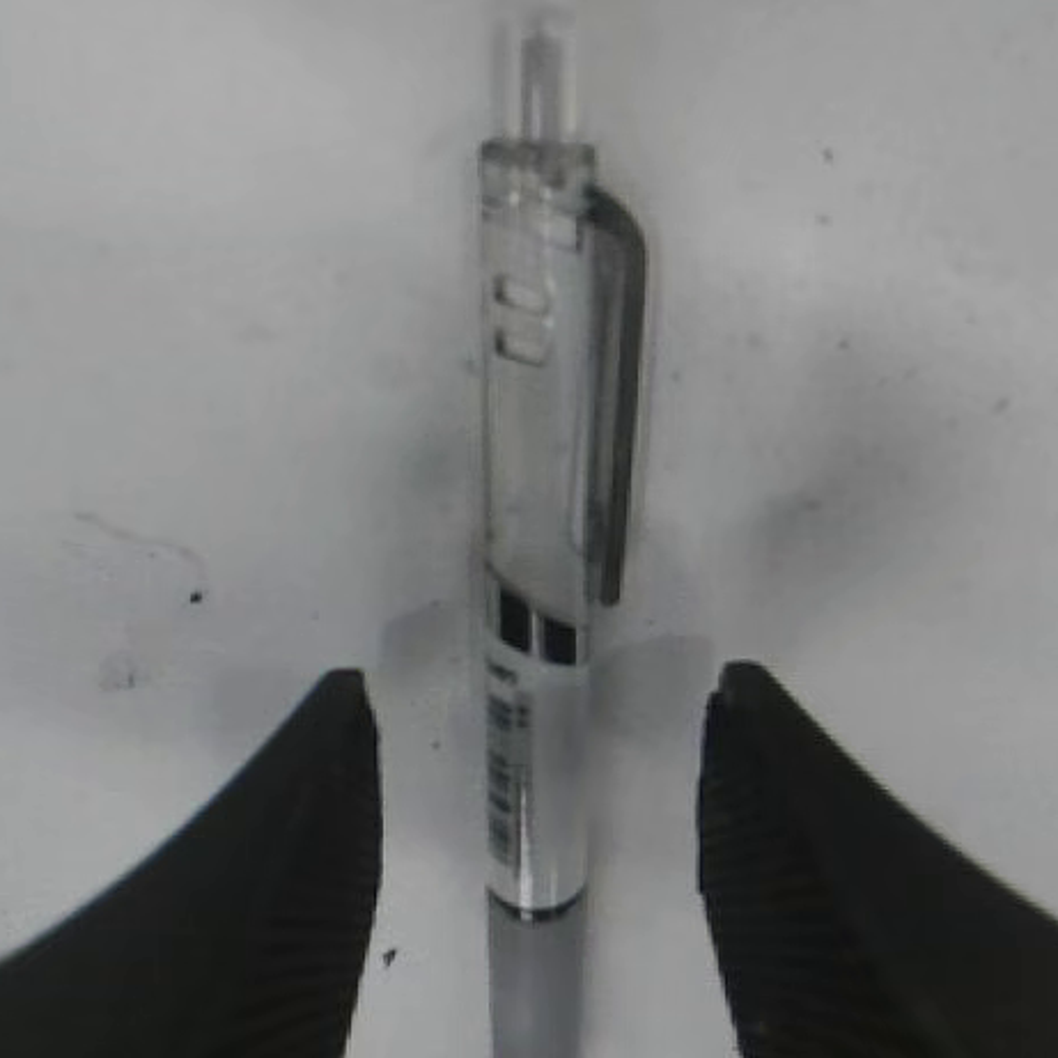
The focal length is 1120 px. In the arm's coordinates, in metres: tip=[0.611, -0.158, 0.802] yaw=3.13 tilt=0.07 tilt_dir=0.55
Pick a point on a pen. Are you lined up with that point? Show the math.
Pen: at (545, 531)
Going straight down, the gripper lands at: (533, 698)
Error right in the picture ≈ 0.001 m
Error up in the picture ≈ 0.021 m
Picture right, in the arm's axes = (cos(yaw), sin(yaw)) = (cos(3.13), sin(3.13)) = (-1.000, 0.012)
Picture up, in the arm's axes = (-sin(yaw), cos(yaw)) = (-0.012, -1.000)
Move = error right × picture right + error up × picture up = 0.001 × (-1.000, 0.012) + 0.021 × (-0.012, -1.000) = (-0.001, -0.021) m
Goal = tip + move = (0.611, -0.158) + (-0.001, -0.021) = (0.610, -0.179) m
Length of the move = √((-0.001)² + (-0.021)²) = 0.021 m
Lined up (within 0.02 m)? 0.021 ≥ 0.02, so no
